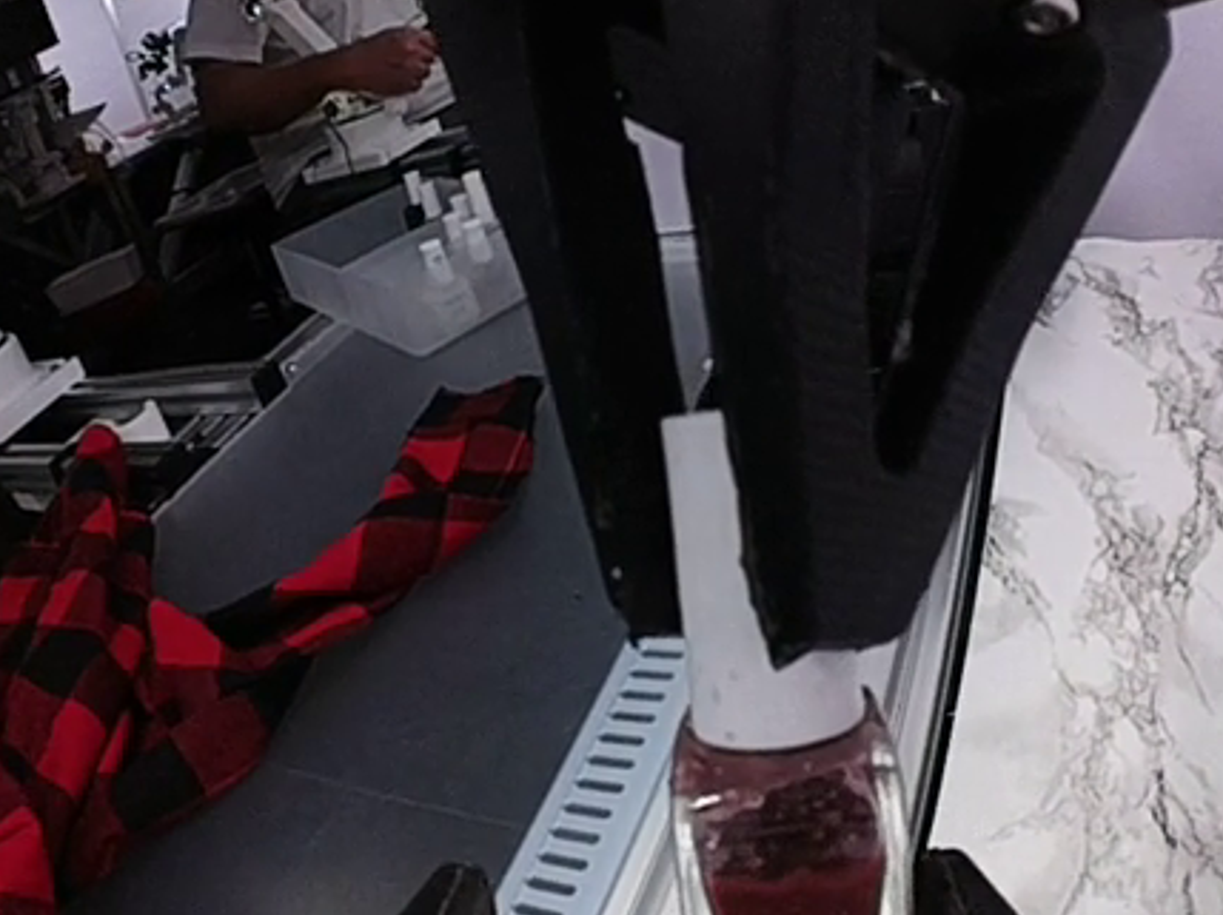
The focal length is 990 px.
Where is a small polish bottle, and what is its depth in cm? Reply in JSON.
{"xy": [788, 805], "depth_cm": 7.8}
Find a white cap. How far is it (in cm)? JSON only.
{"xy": [751, 705], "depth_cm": 8.3}
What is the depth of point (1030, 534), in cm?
38.7
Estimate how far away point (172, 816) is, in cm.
33.9
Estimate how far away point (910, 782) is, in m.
0.300
